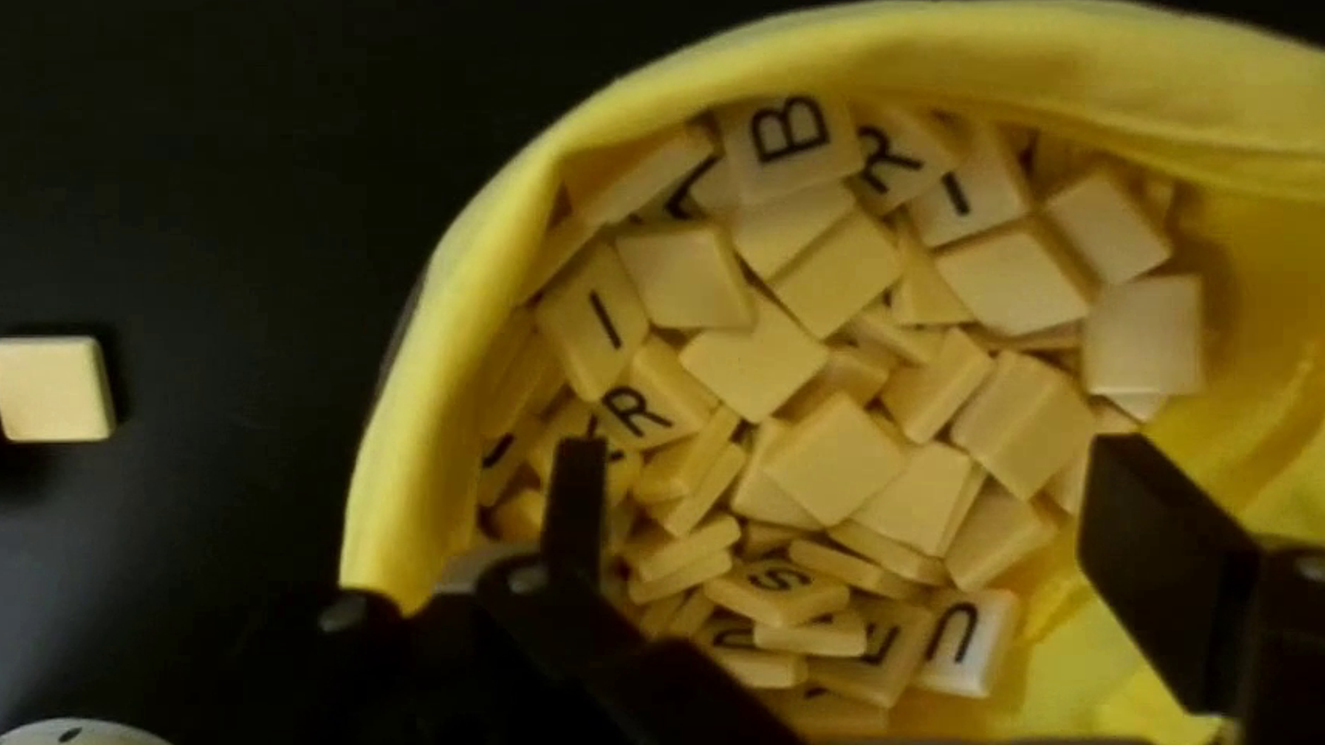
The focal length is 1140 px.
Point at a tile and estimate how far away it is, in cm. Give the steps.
Location: (1014, 273)
Endpoints: (963, 301), (1077, 260)
Size in the image = √((1077 − 963)² + (301 − 260)²) = 121 px
Physical size ≈ 1.8 cm
Distance = focal length × physical size ÷ size in the image = 1140 × 1.8 ÷ 121 = 17.0 cm
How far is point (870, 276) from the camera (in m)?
0.174
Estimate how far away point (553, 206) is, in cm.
15.3
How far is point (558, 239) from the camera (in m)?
0.160
